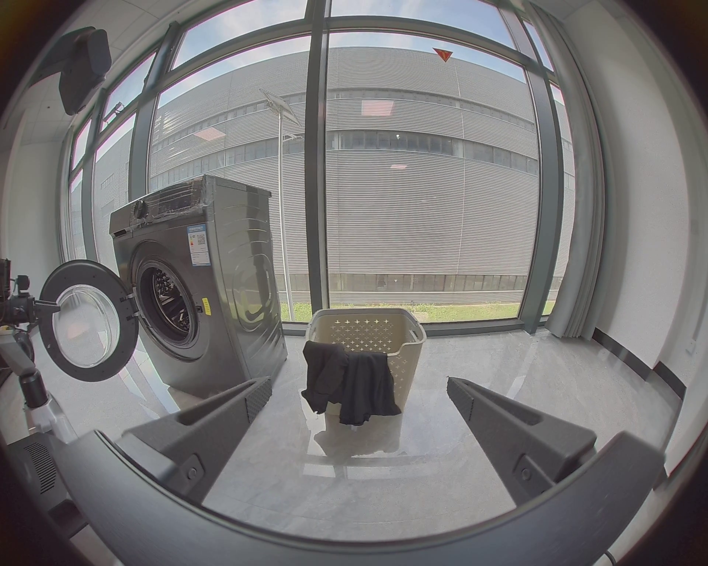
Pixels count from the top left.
Q: Camera-to-surface at column 351, row 245 range? [cm] Format: JSON
A: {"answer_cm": 106.7}
Q: Estimate how far from the lens the surface at column 406, row 190 is. [cm] Format: JSON
A: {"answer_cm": 95.7}
Q: Which of the two, the surface at column 295, row 114 or the surface at column 388, row 385, is further from the camera? Format: JSON
A: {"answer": "surface at column 295, row 114"}
Q: Depth estimate for the surface at column 329, row 317, please. [cm] Format: JSON
A: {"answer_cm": 76.5}
Q: camera to the surface at column 316, row 133 distance pls
[cm] Format: JSON
A: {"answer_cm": 75.1}
Q: What's the distance from my viewpoint to the surface at column 209, row 330? [cm] Format: JSON
A: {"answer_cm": 49.7}
Q: Quick check: how far is the surface at column 406, row 190 from the surface at column 388, row 385? [cm] Format: JSON
A: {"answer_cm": 93.6}
Q: What distance separates the surface at column 316, row 133 from the surface at column 329, row 317? [cm] Format: JSON
A: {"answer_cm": 85.0}
